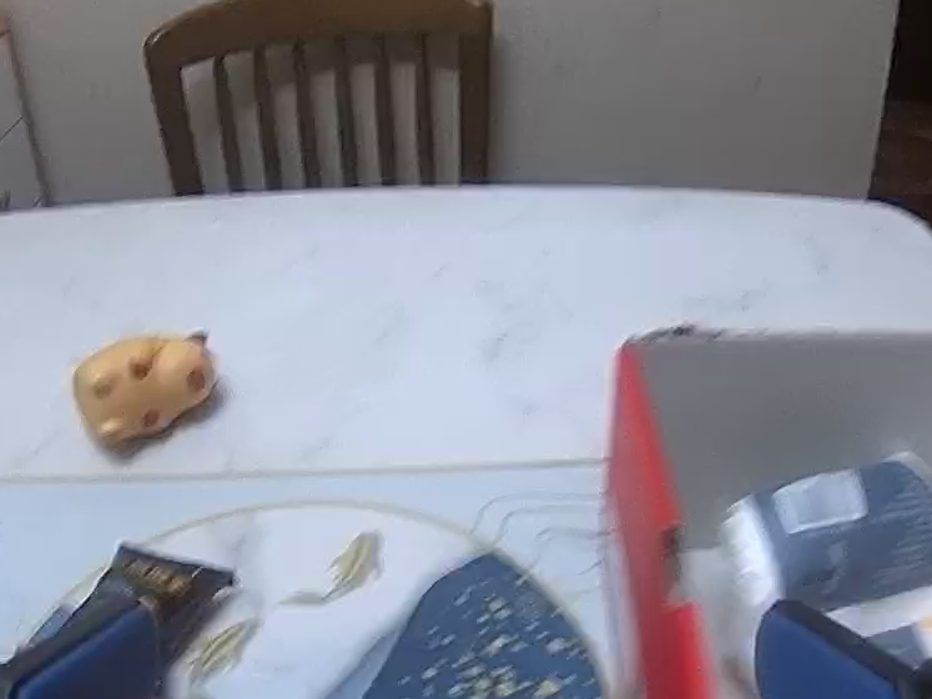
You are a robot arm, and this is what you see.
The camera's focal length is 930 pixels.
Operator: In this image, is the yellow toy at 131,386 narrower than 3 inches?
Robot: Yes.
Operator: Tell me the distance from the viewpoint to the yellow toy at 131,386.
Robot: 17.3 inches.
